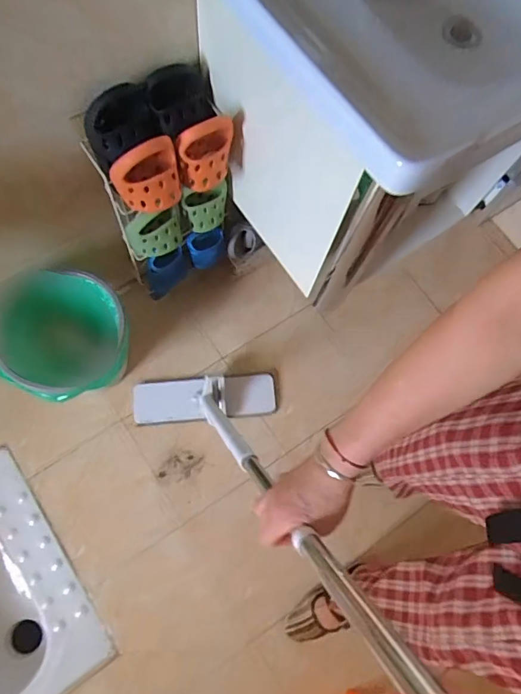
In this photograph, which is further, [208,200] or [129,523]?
[129,523]

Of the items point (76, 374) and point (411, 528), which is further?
point (411, 528)

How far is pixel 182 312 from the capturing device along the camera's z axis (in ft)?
4.07

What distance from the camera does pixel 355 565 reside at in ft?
3.54

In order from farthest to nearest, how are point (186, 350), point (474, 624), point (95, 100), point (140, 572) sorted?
1. point (186, 350)
2. point (140, 572)
3. point (95, 100)
4. point (474, 624)

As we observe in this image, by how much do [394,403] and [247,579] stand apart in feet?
2.76

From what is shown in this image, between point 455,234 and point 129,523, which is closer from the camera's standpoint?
point 129,523

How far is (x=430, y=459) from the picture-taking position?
647 millimetres

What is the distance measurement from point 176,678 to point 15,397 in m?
0.74

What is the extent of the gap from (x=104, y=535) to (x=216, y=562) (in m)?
0.27

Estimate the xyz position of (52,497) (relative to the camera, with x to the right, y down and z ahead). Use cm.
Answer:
(-48.8, 35.4, 109.6)

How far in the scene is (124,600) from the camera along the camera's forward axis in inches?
41.40

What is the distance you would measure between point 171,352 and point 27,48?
29.03 inches

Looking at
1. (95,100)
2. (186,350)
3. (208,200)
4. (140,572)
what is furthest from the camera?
(186,350)

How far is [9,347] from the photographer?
924 mm

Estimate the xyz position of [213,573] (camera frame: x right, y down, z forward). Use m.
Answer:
(-0.108, 0.518, 1.066)

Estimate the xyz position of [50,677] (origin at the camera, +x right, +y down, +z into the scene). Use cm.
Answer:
(-45.1, 71.1, 100.2)

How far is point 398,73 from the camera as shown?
0.63 meters

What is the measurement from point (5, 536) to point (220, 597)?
0.52 m

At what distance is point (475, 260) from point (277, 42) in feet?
3.47

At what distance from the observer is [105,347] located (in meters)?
1.02

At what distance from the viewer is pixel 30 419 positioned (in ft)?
3.75

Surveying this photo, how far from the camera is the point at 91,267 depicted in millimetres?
1116
